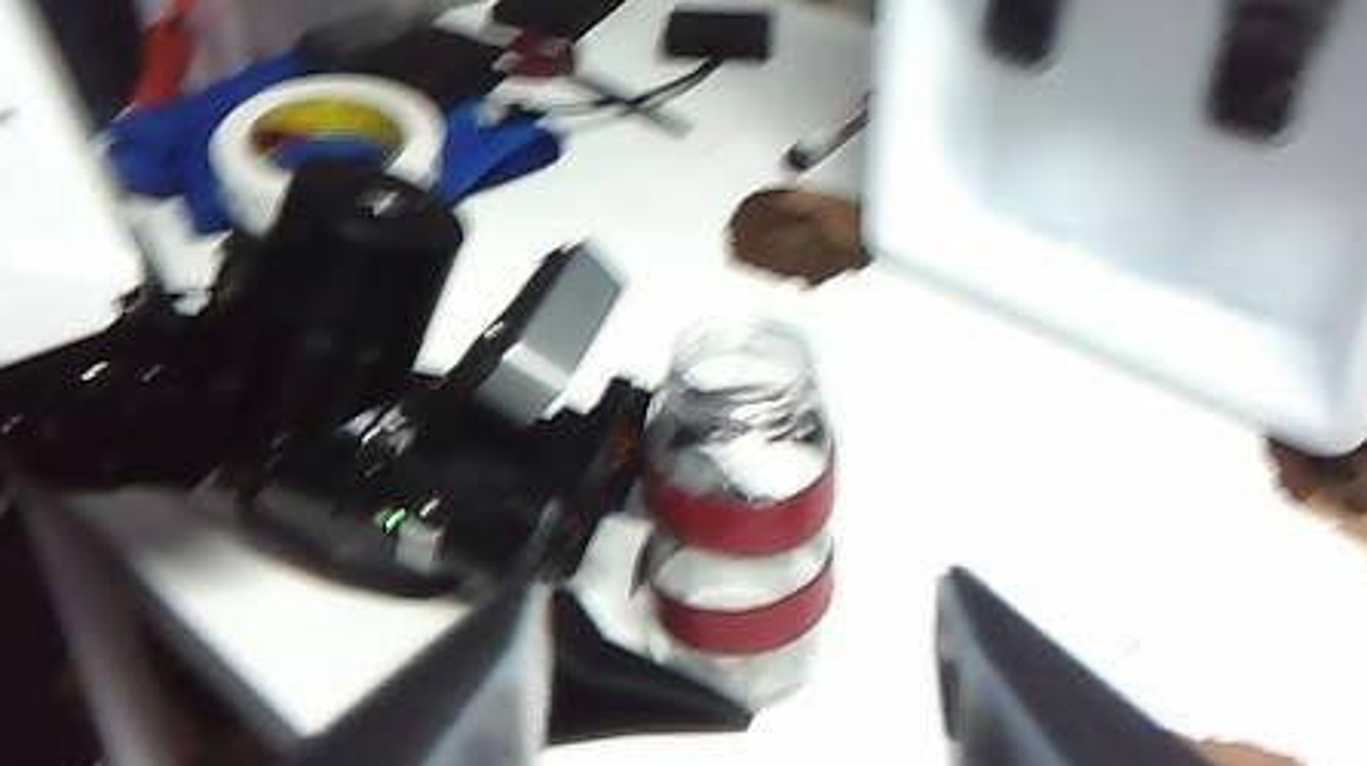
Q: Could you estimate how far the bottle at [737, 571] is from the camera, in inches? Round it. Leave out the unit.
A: 17
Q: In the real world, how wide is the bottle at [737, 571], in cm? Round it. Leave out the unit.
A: 6
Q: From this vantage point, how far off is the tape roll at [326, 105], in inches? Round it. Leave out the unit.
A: 31
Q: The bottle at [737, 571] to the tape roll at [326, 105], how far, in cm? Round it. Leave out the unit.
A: 45
